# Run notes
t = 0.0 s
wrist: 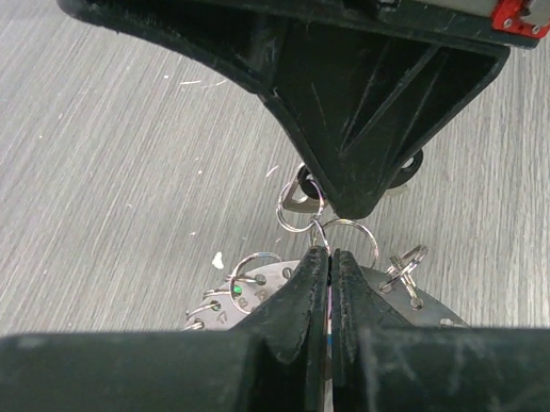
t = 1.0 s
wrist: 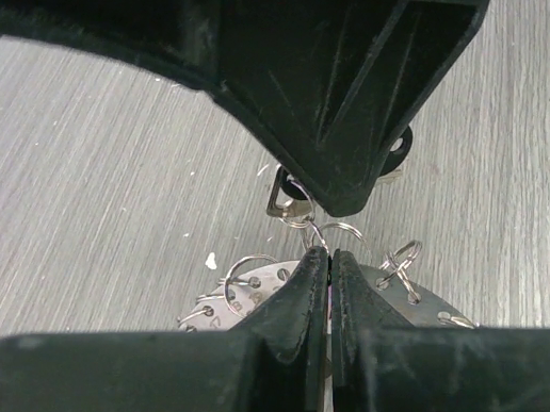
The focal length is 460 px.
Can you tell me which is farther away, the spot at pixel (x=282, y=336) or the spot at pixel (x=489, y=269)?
spot at pixel (x=489, y=269)
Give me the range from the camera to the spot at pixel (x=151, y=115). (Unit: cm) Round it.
35
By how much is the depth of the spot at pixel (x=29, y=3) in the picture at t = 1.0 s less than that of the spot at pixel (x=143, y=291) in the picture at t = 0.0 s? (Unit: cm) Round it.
21
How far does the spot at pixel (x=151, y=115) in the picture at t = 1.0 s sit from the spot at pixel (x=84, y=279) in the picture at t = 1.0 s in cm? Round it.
13
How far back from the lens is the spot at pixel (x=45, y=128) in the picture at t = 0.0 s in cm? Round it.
38
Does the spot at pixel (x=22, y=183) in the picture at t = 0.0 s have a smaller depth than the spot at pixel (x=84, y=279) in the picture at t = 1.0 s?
No.
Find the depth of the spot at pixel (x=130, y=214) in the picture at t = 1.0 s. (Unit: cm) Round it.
32
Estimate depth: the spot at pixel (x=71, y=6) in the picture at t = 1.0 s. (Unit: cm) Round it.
7
